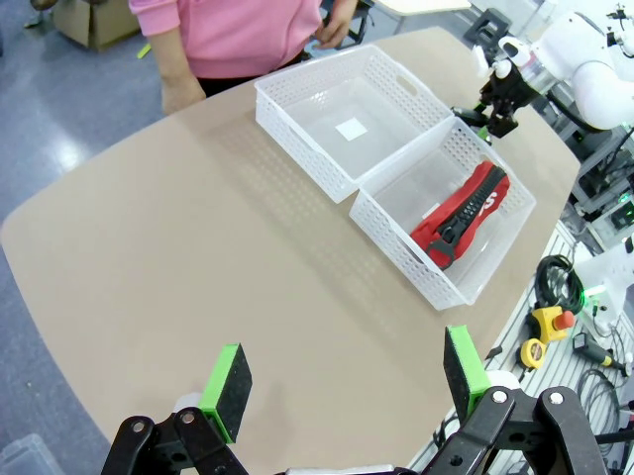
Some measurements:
Give the depth of the surface at [61, 94] relative to the camera. Tell me briefly.

Roughly 150.3 cm.

What depth does the camera see the emergency button at [549, 322] at? Tell me briefly.

About 65.2 cm from the camera.

Is it the surface at [305, 93] or the surface at [102, 328] that's closer to the camera? Answer in a sentence.

The closer one is the surface at [102, 328].

Of the surface at [393, 217] and the surface at [510, 30], which one is farther from the camera? Answer in a sentence.

The more distant is the surface at [510, 30].

Of the two, the surface at [390, 335] and the surface at [316, 443], which is closest to the camera? Tell me briefly.

Looks like the surface at [316, 443].

What's the length of the vector from the surface at [393, 217] to the emergency button at [549, 322]? Tell me briefly.

Somewhere around 45.2 cm.

